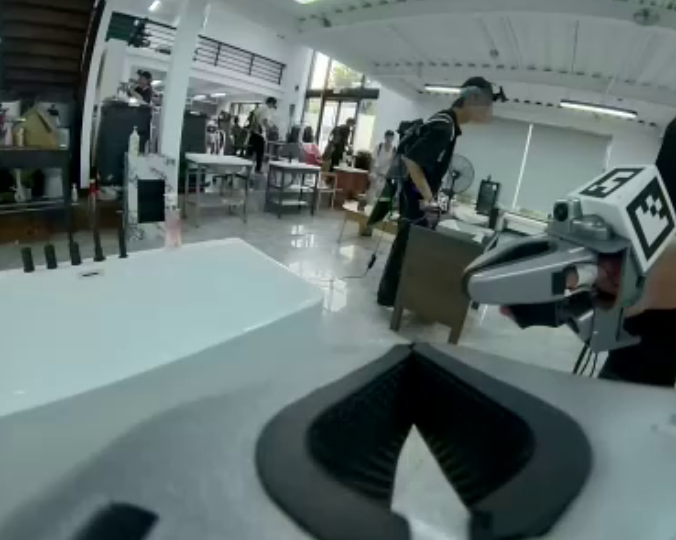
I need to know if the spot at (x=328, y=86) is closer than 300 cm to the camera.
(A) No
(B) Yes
A
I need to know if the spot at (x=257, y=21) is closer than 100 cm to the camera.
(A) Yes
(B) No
B
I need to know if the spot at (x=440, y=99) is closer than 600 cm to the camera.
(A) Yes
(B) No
A
